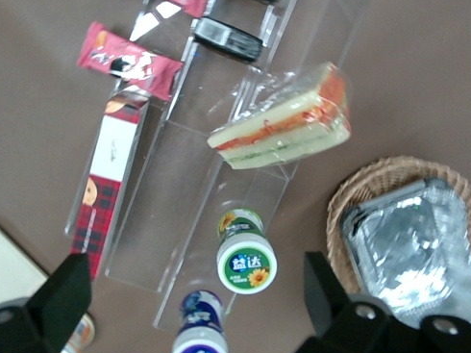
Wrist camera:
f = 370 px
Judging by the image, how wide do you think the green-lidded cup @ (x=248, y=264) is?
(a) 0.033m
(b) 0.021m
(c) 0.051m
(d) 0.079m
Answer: c
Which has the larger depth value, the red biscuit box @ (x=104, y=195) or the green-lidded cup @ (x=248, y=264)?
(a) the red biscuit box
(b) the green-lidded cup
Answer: a
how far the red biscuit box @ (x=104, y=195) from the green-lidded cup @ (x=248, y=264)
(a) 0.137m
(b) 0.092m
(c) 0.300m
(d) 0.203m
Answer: d
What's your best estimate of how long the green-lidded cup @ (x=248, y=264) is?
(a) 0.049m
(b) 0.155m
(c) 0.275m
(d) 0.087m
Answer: d
